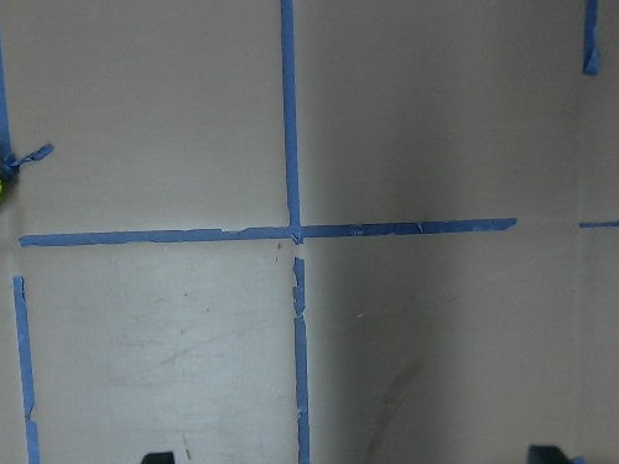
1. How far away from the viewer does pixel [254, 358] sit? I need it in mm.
493 millimeters
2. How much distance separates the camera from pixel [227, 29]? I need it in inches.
18.5 inches
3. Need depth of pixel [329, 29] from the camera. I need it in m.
0.469 meters
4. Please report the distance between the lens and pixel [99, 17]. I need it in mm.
469 millimeters
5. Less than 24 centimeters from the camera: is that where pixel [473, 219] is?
no
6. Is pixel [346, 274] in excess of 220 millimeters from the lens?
yes
